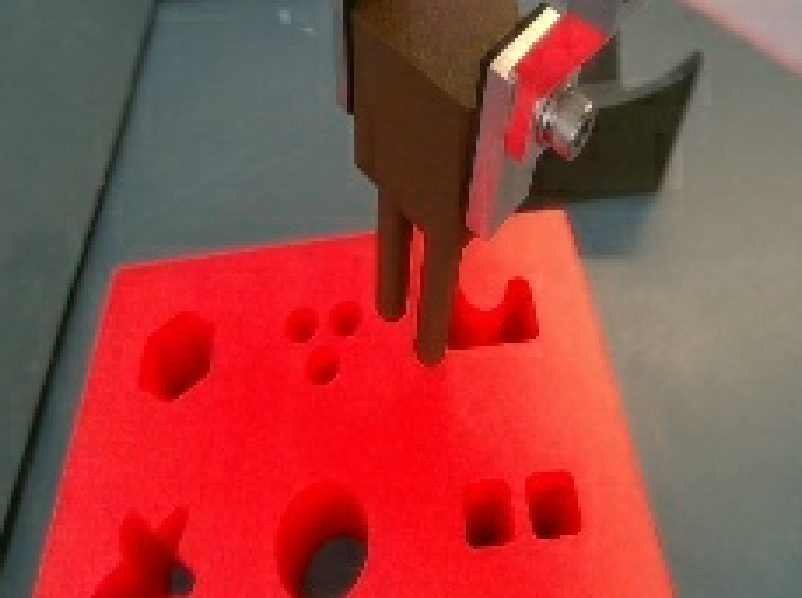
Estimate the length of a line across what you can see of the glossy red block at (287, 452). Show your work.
True span ≈ 22.6 cm
Endpoints: (71, 452), (632, 452)
Span in pixels = 632 − 71 = 561 px
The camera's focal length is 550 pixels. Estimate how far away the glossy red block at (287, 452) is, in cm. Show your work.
Distance = focal length × true span ÷ span in pixels = 550 × 22.6 ÷ 561 = 22.2 cm
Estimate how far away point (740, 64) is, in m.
0.394
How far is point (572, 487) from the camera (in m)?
0.209
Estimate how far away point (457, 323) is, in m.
0.262
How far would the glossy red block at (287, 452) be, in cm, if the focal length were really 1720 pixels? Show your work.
Distance = focal length × true span ÷ span in pixels = 1720 × 22.6 ÷ 561 = 69.3 cm
